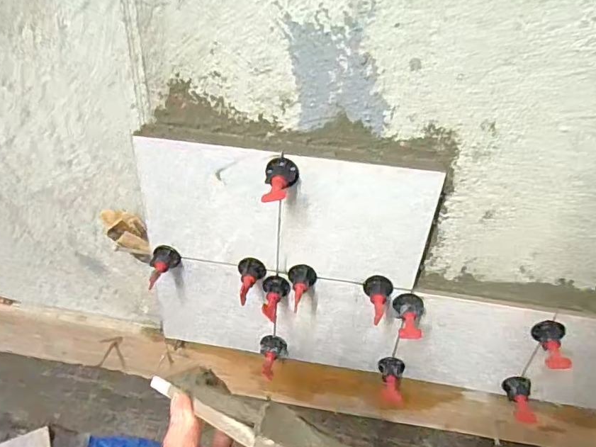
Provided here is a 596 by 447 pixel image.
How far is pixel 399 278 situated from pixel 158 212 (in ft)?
0.889

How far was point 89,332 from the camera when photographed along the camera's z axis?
0.644 metres

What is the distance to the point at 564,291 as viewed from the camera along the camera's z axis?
512 mm

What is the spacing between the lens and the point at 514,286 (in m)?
0.521

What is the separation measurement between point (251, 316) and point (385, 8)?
1.227 feet

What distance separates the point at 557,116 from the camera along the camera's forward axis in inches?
15.89

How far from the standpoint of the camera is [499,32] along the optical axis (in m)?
0.372

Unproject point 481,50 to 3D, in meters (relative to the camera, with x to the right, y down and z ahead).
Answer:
(0.147, -0.139, 0.381)

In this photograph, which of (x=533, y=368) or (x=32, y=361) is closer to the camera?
(x=533, y=368)

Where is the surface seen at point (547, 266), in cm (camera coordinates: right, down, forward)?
(26.1, 4.5, 49.7)

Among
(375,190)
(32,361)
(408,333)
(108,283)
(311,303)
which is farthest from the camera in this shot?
(32,361)

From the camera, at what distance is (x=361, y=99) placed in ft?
1.373

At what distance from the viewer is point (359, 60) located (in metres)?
0.398

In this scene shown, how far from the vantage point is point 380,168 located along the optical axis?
43.0 centimetres

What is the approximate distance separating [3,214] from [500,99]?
1.869 ft

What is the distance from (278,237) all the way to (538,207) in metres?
0.258

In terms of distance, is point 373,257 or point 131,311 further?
point 131,311

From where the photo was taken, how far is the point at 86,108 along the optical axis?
1.528ft

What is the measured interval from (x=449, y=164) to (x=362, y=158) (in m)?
0.081

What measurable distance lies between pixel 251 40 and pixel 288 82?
0.047 m

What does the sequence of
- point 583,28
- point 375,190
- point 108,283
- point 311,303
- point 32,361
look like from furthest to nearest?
point 32,361 > point 108,283 > point 311,303 > point 375,190 > point 583,28

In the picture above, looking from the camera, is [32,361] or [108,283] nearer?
[108,283]

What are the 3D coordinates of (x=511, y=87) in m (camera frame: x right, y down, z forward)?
(0.177, -0.113, 0.395)
